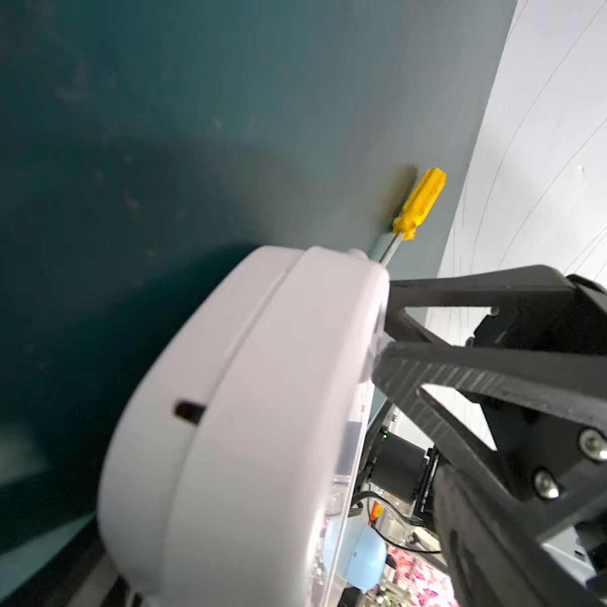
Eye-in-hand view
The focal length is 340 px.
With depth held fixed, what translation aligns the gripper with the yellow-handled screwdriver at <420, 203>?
7.9 centimeters right, 3.6 centimeters up
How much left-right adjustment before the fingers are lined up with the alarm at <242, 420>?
1.1 centimeters left
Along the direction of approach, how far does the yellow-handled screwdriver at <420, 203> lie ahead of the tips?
17.0 centimeters
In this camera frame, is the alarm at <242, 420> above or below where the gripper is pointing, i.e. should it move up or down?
Up
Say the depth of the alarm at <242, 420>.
6.0 centimeters
